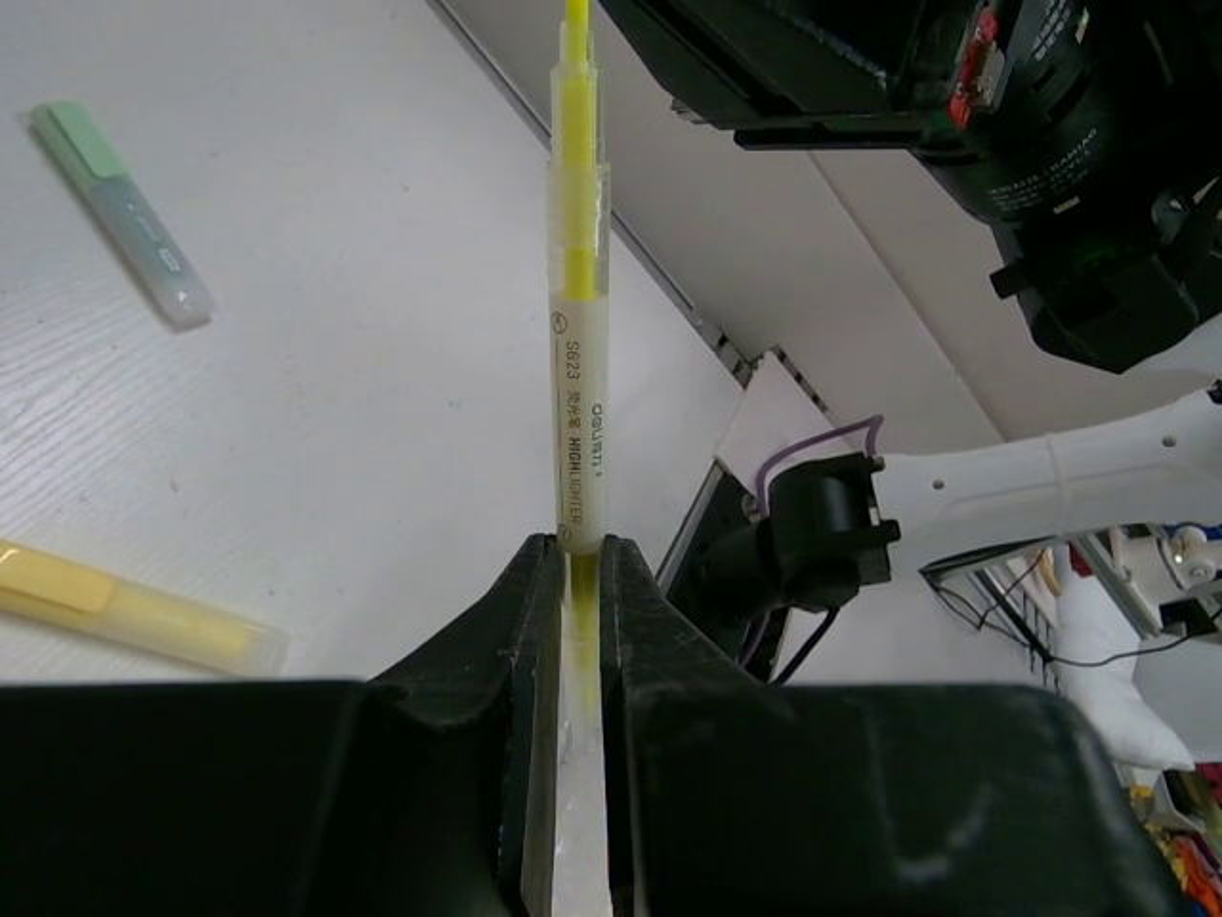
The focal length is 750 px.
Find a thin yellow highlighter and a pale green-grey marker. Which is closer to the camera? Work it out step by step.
Thin yellow highlighter: pixel (44, 587), depth ≈ 27.8 cm
Pale green-grey marker: pixel (65, 125), depth ≈ 35.3 cm
Comparison: 27.8 < 35.3
Closer: thin yellow highlighter
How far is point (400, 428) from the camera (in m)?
0.428
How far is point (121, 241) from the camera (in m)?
0.356
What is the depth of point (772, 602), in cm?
50.7
